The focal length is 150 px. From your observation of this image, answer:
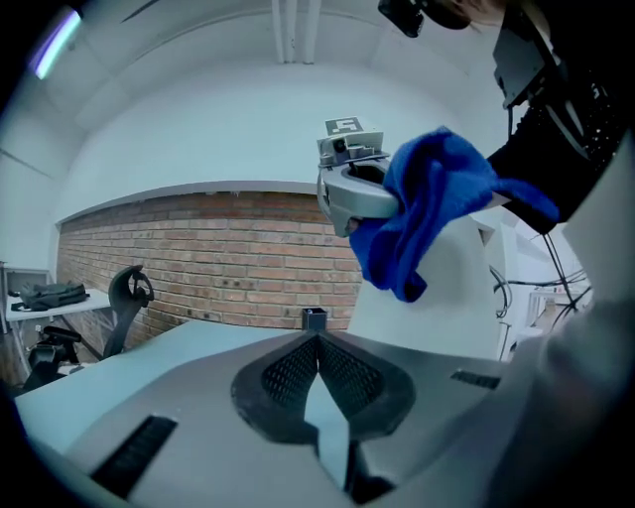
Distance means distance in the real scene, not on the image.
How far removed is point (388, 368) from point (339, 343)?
3.8 cm

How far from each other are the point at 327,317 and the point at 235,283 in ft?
1.599

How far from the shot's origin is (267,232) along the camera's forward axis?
724mm

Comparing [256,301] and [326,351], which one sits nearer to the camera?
[326,351]

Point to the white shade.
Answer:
(455,293)

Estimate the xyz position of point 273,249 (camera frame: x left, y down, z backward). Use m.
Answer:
(0.213, -0.028, -0.719)

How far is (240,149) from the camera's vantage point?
61.1cm

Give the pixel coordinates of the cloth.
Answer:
(426, 214)

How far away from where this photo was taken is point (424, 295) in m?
0.121

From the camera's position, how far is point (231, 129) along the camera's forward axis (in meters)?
0.618

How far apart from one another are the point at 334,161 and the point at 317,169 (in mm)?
537

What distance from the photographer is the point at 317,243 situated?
74.5 centimetres

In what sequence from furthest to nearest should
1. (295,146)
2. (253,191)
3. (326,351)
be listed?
(253,191), (295,146), (326,351)

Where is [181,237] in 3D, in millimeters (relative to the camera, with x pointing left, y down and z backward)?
(758, -99, -668)

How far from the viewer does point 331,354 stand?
3.53 inches

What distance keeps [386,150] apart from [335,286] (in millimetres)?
811

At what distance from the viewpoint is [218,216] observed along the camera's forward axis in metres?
0.703

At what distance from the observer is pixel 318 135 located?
2.183ft

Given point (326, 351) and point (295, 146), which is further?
point (295, 146)
